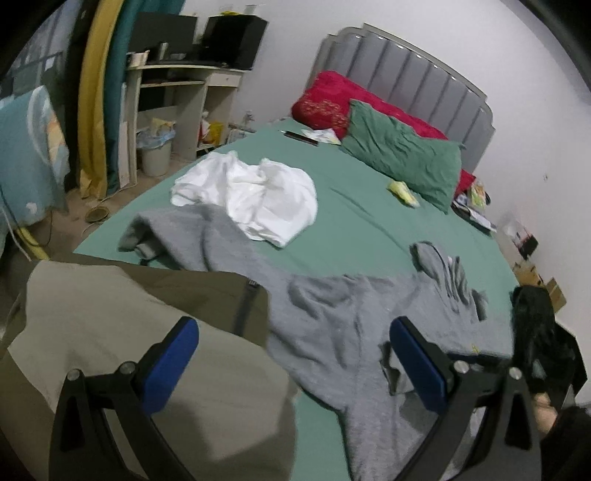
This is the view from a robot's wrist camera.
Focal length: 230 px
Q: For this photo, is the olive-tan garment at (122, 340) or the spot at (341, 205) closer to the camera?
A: the olive-tan garment at (122, 340)
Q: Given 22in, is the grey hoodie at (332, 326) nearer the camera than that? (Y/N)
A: Y
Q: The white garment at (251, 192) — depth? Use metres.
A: 0.413m
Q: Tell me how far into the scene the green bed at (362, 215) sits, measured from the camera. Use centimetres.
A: 58.9cm
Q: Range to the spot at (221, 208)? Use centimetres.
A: 35.3cm
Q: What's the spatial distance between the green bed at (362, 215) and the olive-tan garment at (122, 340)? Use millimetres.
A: 585mm
